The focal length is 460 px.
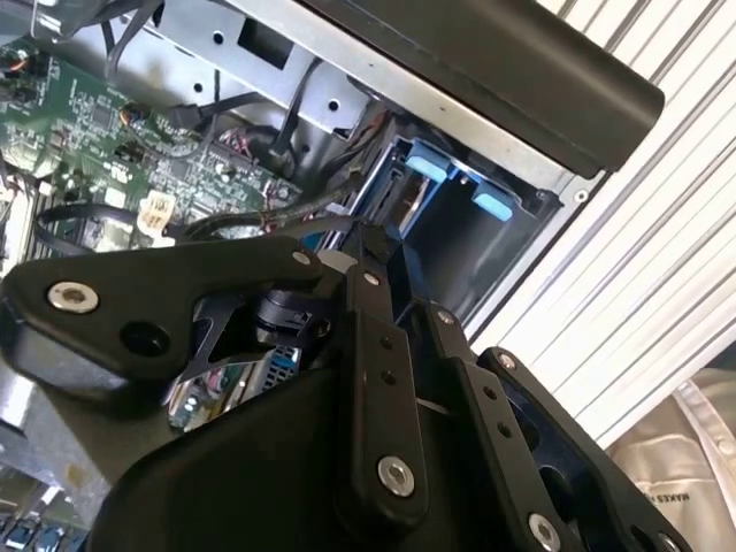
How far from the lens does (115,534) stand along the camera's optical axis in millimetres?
49

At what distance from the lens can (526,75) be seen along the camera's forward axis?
0.490ft

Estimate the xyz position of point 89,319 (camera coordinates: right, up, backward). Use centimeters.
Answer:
(-4.0, -0.6, -6.6)

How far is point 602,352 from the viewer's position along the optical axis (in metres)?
0.402

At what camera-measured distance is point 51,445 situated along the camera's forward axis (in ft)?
0.208

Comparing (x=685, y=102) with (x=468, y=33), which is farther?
(x=685, y=102)

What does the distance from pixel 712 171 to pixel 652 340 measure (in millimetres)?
150

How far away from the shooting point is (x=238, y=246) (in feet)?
0.329

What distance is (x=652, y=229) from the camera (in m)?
0.347

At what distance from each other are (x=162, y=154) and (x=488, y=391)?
0.984 feet

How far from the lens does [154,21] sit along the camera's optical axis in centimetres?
20.8

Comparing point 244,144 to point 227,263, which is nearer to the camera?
point 227,263

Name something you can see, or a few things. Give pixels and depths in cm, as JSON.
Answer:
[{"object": "linkage", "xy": [368, 346], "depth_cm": 8.7}]

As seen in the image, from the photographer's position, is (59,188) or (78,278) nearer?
(78,278)

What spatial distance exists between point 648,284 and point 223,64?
0.352 meters

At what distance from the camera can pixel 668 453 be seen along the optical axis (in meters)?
0.582

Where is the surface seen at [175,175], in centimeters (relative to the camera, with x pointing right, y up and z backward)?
(-13.6, 7.1, -32.3)

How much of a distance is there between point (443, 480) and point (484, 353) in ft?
0.151
